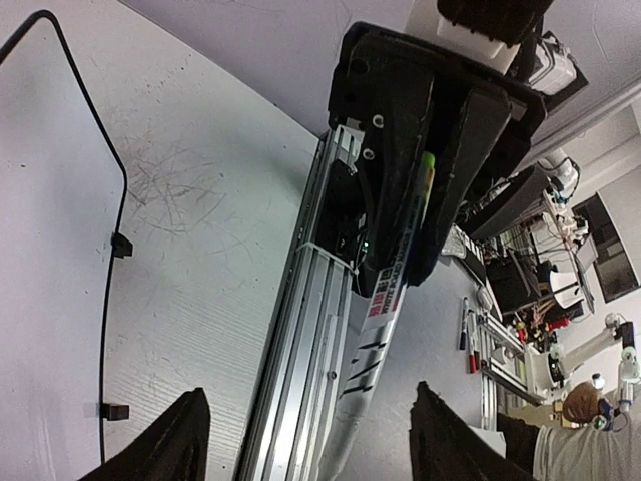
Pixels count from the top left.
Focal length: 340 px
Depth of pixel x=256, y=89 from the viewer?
0.608 metres
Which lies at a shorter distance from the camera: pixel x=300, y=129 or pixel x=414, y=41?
Pixel x=414, y=41
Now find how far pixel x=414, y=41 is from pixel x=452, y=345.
0.629 metres
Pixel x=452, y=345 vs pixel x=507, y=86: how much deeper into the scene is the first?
0.496 metres
